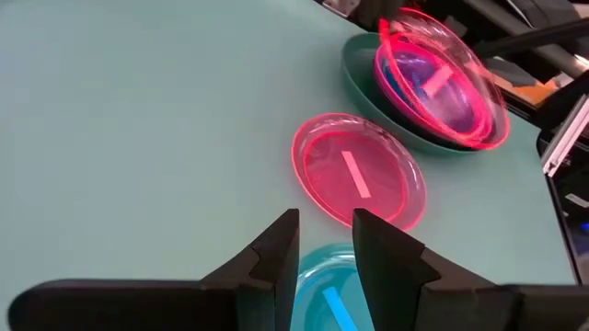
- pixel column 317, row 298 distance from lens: 9 inches.
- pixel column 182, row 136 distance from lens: 11 inches.
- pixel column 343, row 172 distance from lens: 12 inches.
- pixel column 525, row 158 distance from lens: 18 inches.
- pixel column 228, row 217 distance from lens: 10 inches.
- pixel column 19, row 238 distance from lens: 7 inches.
